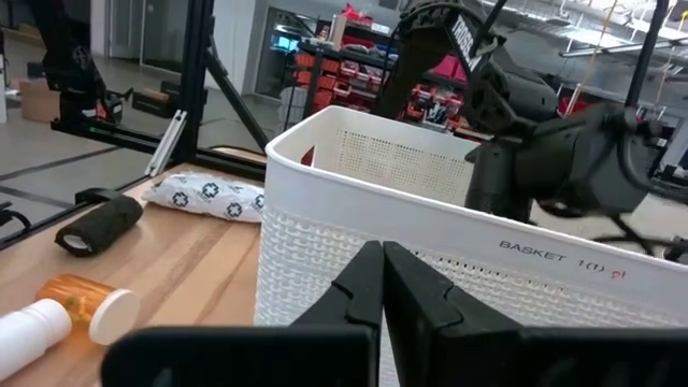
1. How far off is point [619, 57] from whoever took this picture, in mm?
3695 millimetres
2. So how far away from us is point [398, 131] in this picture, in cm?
42.2 centimetres
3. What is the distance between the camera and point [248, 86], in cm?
462.1 centimetres
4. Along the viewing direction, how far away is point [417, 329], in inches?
2.6 inches
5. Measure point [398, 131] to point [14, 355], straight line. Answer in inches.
15.5 inches
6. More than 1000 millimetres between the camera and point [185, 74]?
no
